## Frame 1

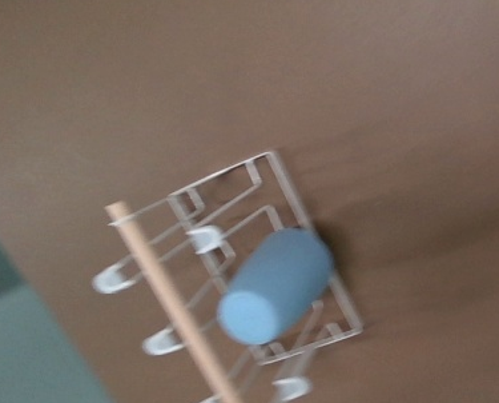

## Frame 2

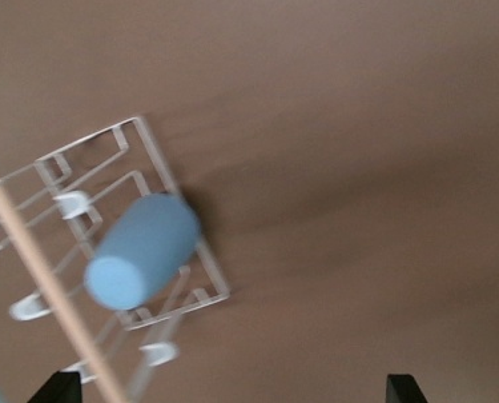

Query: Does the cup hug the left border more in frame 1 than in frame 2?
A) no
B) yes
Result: A)
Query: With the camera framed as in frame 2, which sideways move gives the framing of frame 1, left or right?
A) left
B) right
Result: A)
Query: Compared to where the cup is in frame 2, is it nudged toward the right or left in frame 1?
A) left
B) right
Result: B)
